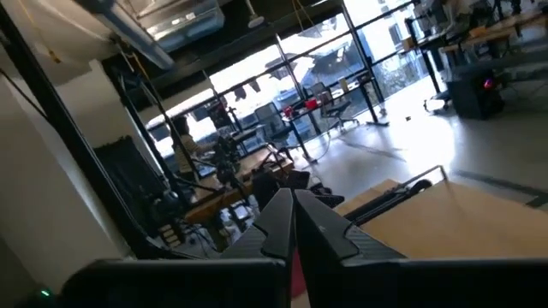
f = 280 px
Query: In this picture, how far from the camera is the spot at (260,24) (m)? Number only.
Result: 4.31
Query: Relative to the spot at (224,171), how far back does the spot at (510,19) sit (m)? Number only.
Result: 1.08
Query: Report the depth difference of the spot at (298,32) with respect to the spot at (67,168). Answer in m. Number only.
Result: 0.93
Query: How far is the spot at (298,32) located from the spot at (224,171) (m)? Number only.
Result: 3.34
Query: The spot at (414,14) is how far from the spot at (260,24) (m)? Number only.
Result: 2.16
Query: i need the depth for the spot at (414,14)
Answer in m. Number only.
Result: 3.55
